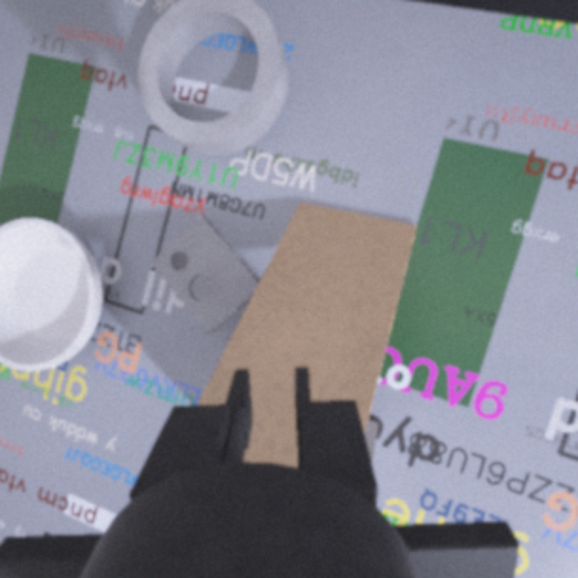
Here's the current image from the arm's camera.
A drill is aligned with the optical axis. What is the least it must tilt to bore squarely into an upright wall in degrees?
approx. 76°
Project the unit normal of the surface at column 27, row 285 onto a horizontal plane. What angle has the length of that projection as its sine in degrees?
approx. 0°
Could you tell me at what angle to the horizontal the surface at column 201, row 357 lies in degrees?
approx. 0°
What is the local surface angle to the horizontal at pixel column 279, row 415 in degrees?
approx. 39°
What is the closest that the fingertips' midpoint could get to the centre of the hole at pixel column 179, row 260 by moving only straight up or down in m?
approx. 0.13 m
